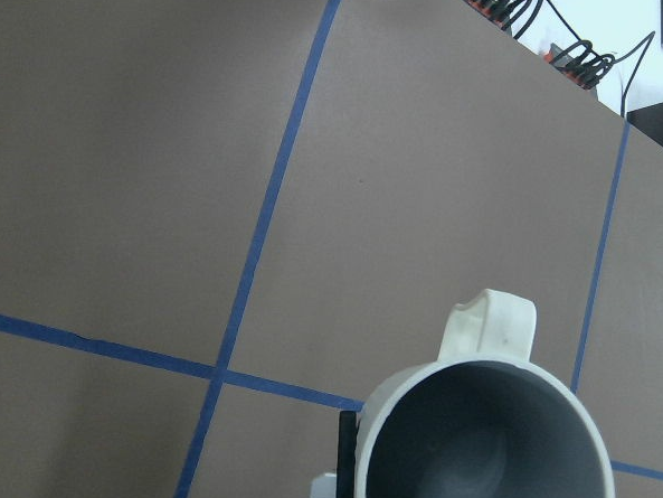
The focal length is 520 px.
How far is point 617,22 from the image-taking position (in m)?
0.80

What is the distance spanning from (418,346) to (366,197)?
0.473 feet

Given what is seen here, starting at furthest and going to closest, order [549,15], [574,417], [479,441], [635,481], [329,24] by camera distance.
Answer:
[549,15], [635,481], [329,24], [479,441], [574,417]

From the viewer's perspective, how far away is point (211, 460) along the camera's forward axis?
383mm

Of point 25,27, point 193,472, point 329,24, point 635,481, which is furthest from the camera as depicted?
point 635,481

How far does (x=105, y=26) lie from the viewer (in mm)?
362

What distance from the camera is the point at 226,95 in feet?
1.31

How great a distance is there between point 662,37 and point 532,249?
1.871 ft

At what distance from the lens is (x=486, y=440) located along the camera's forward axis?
0.23 m

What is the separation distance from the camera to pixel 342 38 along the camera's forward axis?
45.0 centimetres

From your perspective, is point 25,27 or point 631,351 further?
point 631,351

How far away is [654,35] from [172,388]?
2.968 ft

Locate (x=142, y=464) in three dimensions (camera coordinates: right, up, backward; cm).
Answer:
(-13.1, -15.0, -36.0)

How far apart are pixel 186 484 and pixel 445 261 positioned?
0.954ft

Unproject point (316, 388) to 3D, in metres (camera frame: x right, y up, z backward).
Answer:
(-0.012, -0.115, -0.425)

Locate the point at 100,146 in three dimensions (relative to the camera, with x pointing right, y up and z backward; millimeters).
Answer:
(-158, 70, -357)

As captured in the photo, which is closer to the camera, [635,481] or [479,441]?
[479,441]

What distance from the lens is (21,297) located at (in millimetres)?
332

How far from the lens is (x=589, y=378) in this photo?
582 millimetres

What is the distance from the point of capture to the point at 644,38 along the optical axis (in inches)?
32.51

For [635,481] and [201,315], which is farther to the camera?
[635,481]

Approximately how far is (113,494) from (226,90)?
30.0 cm

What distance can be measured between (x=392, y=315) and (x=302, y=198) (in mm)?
132
